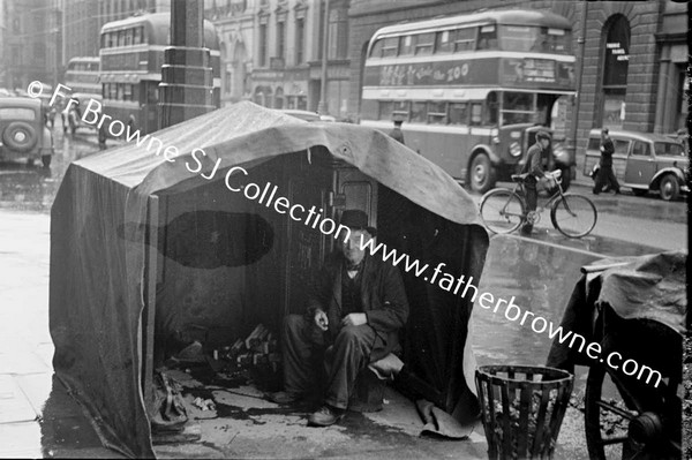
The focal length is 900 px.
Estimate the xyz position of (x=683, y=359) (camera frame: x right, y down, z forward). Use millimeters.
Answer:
(1625, 622, 4344)

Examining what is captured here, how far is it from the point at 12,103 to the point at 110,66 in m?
12.7

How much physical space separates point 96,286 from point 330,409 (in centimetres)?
182

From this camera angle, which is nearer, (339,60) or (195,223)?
(195,223)

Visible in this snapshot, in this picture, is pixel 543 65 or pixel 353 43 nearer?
pixel 543 65

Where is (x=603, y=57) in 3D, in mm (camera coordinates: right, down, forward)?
(9477, -6360, 33156)

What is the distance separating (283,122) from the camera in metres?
5.77

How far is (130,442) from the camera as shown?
16.4 ft

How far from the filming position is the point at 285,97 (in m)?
47.0

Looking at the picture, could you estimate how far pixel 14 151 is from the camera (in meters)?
26.1

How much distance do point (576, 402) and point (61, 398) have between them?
3822 mm

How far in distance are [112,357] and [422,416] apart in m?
2.10

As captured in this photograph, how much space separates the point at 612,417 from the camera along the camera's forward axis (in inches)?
255

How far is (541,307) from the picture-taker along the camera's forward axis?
1044 centimetres

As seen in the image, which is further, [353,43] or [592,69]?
[353,43]

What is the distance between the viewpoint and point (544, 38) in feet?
84.2

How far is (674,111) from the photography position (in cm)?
3064

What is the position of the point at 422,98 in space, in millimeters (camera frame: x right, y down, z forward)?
(2454, -4207, 28859)

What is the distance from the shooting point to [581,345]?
5.27 metres

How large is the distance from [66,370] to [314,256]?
2020 millimetres

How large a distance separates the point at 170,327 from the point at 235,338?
1.87 ft

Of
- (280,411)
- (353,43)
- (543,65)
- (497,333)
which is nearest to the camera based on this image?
(280,411)

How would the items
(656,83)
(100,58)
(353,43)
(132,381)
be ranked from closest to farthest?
1. (132,381)
2. (656,83)
3. (100,58)
4. (353,43)
